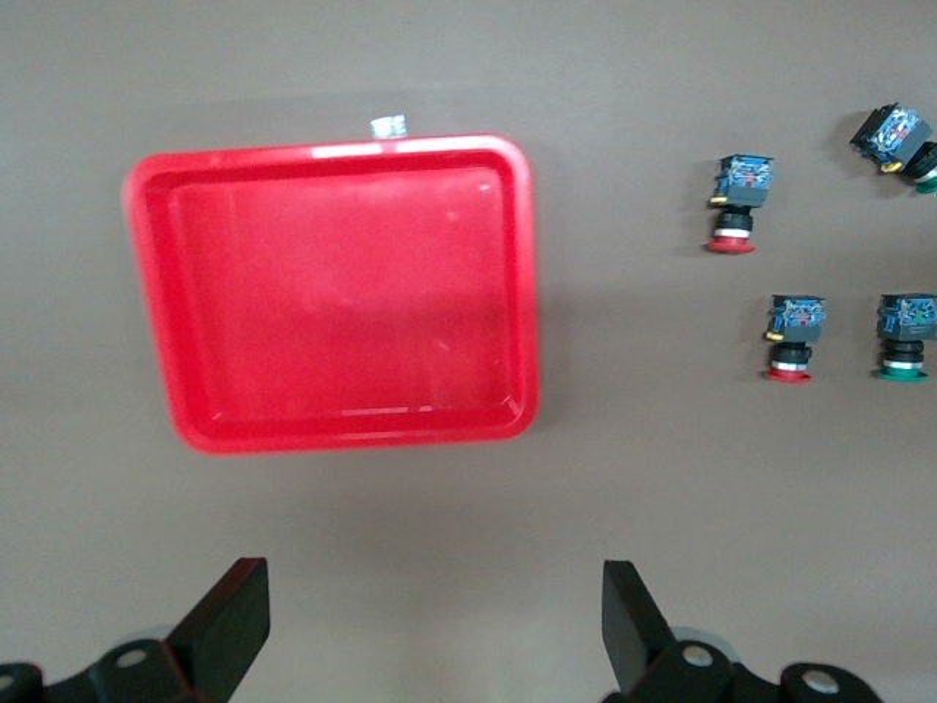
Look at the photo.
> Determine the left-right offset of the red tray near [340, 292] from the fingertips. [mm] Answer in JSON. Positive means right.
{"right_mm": -110}
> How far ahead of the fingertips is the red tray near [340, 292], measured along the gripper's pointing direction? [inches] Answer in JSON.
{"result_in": 14.0}
